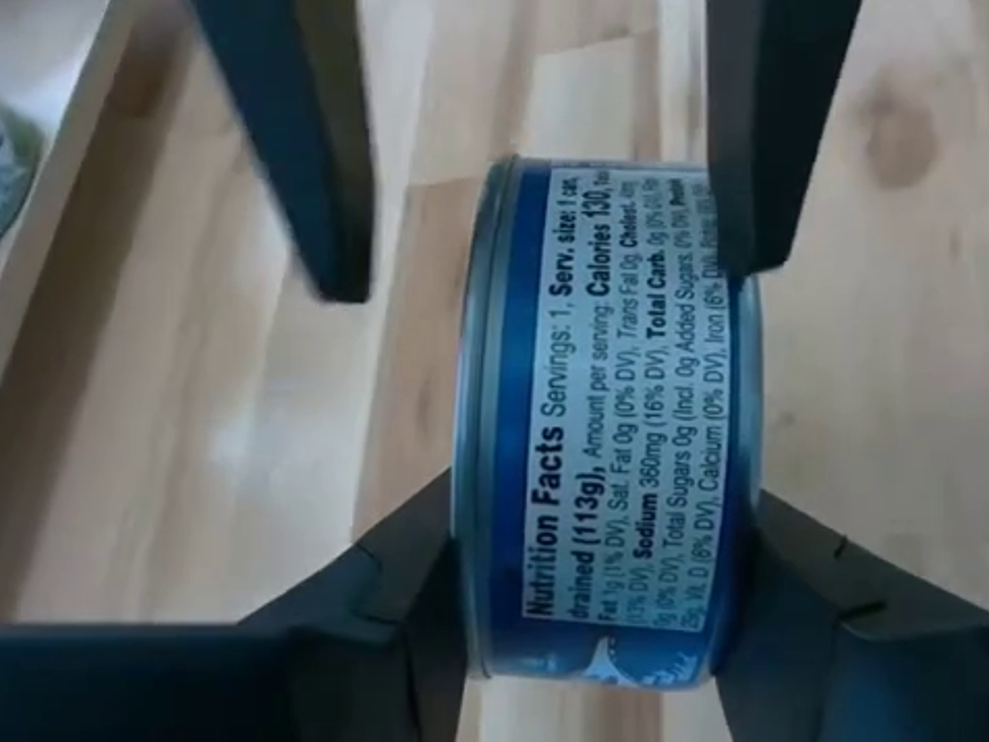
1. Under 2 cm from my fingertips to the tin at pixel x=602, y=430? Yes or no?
No.
